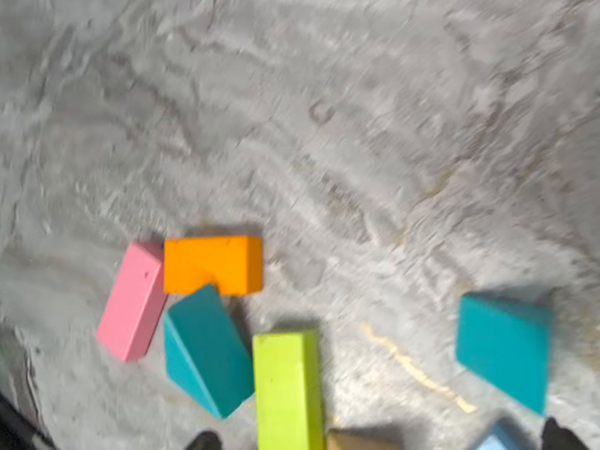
Relative to the camera, the lone teal block near x=503, y=350 sits at a depth of 180mm.
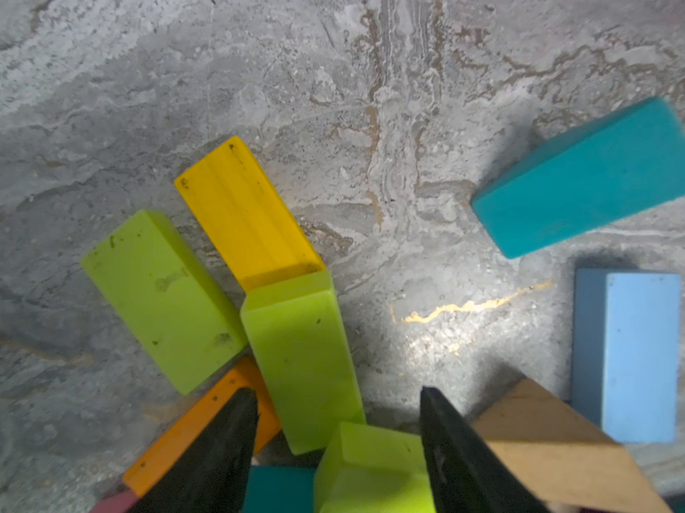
Relative to the camera, the green block near x=372, y=466 sits at a depth of 96mm.
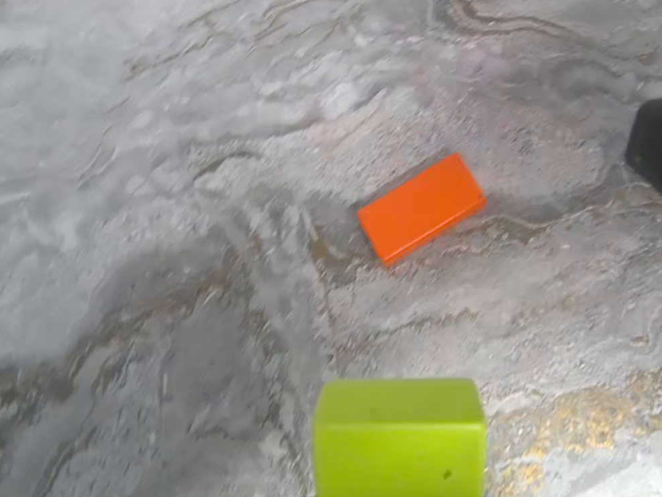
Relative to the camera, the orange block near x=421, y=207 sits at a depth of 221mm.
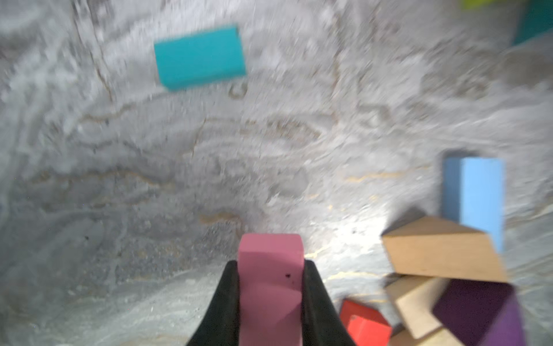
Relative to the camera, the pink block near x=269, y=302 sits at a depth of 84mm.
